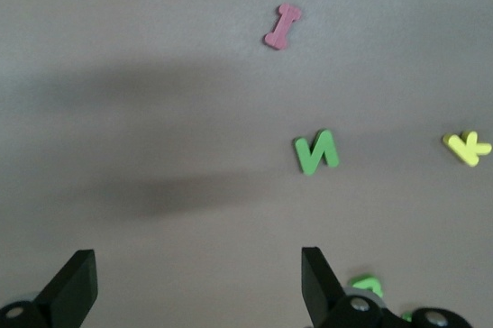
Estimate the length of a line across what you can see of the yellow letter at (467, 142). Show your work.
Physical span ≈ 2.4 cm
Edge pixels: (456, 155), (477, 133)
Span in pixels = sqrt((477 - 456)^2 + (155 - 133)^2) = 30 px
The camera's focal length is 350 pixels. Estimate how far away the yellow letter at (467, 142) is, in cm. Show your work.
Depth = focal length * physical span / span in pixels = 350 * 2.4 / 30 = 28.0 cm
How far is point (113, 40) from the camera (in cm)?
26.2
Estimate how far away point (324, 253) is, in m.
0.302
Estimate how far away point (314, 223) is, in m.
0.297
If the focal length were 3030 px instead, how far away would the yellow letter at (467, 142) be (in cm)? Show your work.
Depth = focal length * physical span / span in pixels = 3030 * 2.4 / 30 = 242.4 cm
